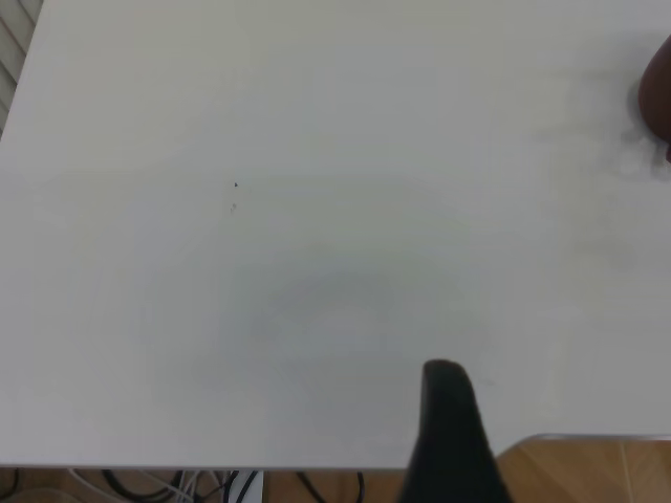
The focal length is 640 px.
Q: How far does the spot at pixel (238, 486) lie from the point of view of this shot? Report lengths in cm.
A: 137.5 cm
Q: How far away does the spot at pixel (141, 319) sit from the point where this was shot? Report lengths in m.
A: 0.507 m
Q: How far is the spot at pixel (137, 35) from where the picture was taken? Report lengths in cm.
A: 63.8 cm
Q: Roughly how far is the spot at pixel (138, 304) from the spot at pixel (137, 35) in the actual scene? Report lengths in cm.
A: 28.9 cm
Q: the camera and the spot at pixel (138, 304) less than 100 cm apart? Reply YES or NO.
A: YES
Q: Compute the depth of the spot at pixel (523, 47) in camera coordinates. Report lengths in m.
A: 0.604 m
